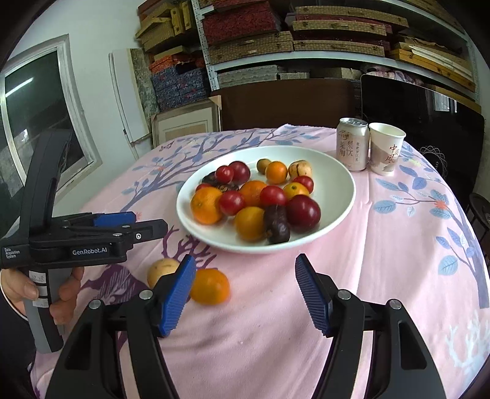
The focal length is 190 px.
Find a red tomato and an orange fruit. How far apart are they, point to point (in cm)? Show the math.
Red tomato: at (271, 194), depth ≈ 20.3 cm
Orange fruit: at (205, 208), depth ≈ 22.3 cm
Gap across the image ≈ 7.8 cm
Depth gap = 22.3 - 20.3 = 2.0 cm
Straight-line distance = sqrt(gap across the image^2 + depth gap^2) = sqrt(7.8^2 + 2.0^2) = 8.1 cm
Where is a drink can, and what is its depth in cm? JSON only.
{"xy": [352, 132], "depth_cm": 26.1}
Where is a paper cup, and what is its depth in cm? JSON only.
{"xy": [386, 137], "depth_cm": 22.5}
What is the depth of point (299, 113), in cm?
95.0
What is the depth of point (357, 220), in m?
0.213
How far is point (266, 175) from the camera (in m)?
0.293
